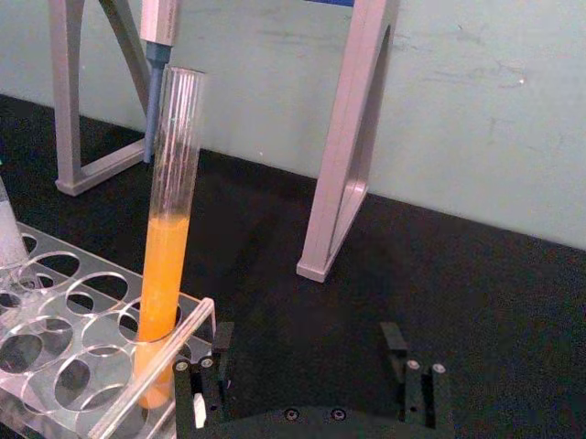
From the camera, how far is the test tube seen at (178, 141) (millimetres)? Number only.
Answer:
138
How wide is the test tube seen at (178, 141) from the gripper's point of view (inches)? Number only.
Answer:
0.7
